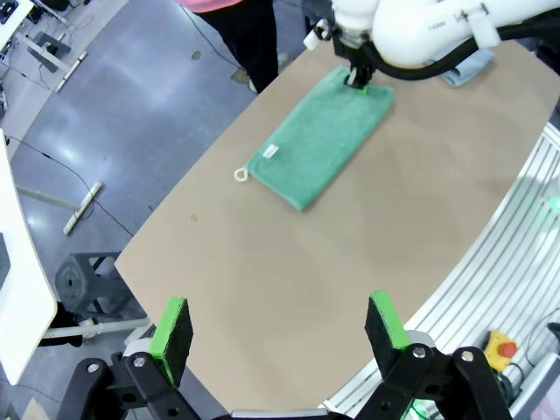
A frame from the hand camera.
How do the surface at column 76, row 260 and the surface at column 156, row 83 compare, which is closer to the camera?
the surface at column 76, row 260
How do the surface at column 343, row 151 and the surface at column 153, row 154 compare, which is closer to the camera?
the surface at column 343, row 151
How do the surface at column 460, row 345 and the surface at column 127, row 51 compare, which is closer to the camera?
the surface at column 460, row 345
